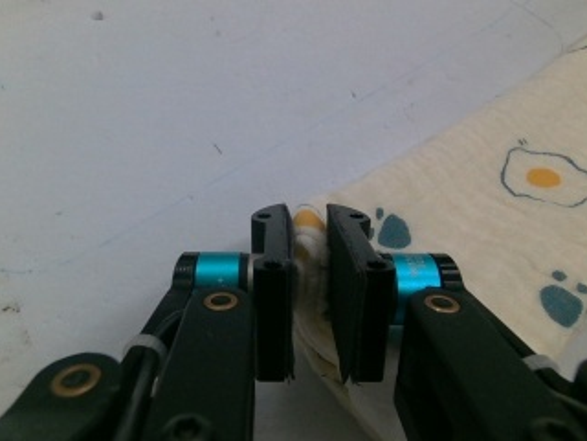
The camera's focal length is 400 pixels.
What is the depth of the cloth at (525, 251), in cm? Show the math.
Actual size ≈ 7.2 cm
Edges: (451, 130), (575, 331)
Apparent size = √((575 - 451)² + (331 - 130)²) = 236 px
Distance from the camera = focal length × actual size / apparent size = 400 × 7.2 / 236 = 12.2 cm
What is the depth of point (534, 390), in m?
0.051
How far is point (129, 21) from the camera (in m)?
0.192
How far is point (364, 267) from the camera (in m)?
0.075
